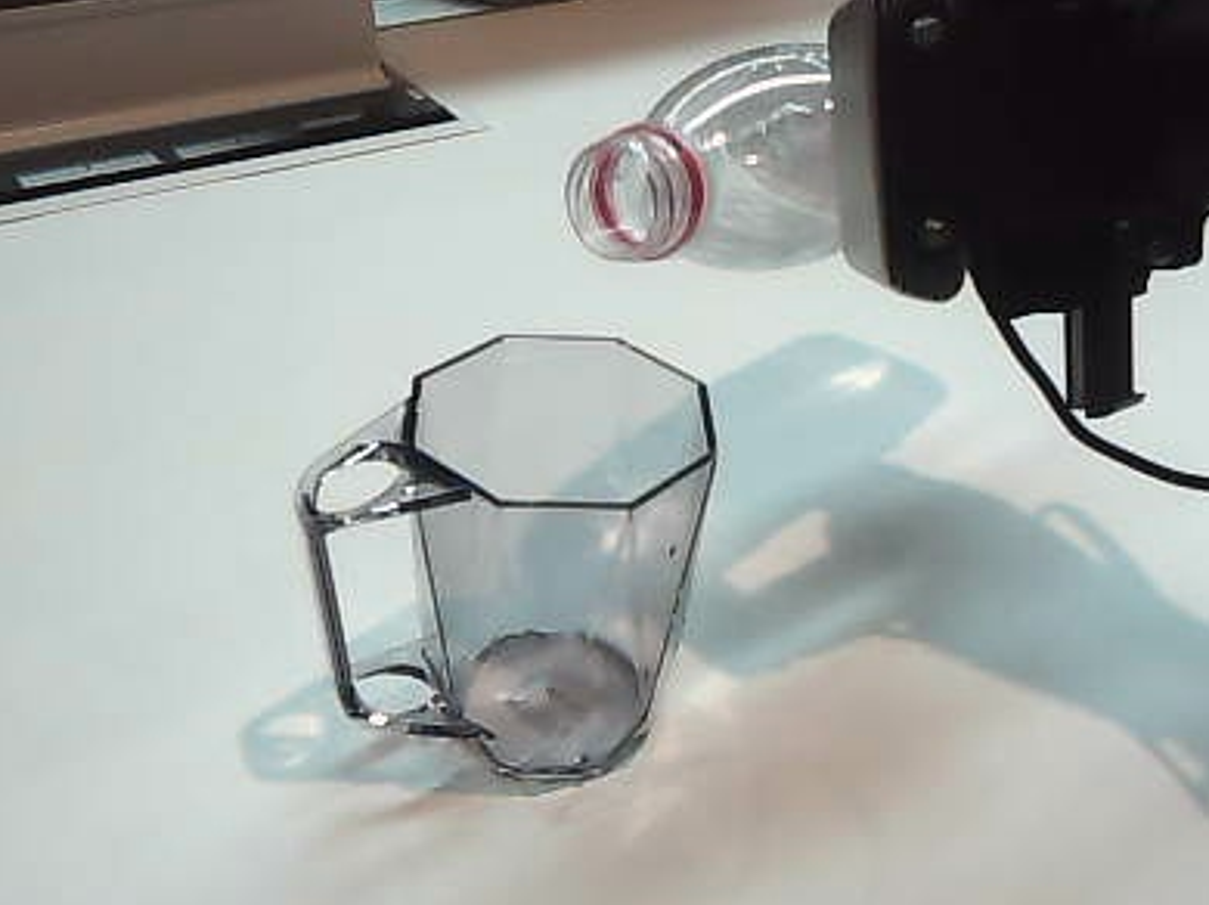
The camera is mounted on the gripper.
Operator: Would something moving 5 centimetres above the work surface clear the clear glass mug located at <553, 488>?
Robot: no
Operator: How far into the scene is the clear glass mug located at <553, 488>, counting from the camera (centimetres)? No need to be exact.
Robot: 39 centimetres
